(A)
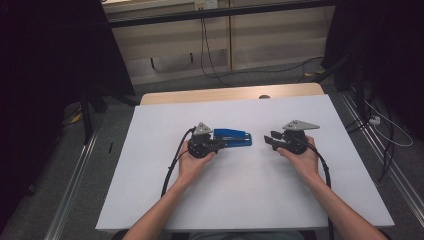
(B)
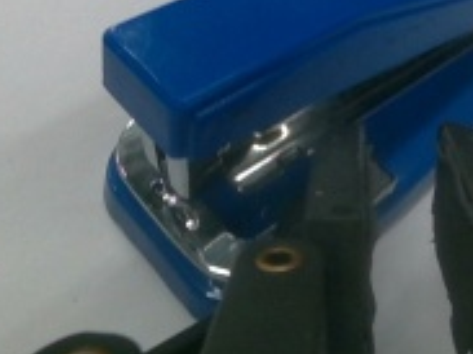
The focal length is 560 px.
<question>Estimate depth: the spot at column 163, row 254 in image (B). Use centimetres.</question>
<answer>It's 12.6cm away.</answer>
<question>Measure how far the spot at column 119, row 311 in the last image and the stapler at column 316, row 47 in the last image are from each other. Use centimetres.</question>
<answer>I'd say 7.1cm.</answer>
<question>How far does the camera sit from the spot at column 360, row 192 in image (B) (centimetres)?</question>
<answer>It's roughly 7.9cm from the lens.</answer>
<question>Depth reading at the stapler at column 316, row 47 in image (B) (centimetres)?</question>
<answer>I'd say 9.7cm.</answer>
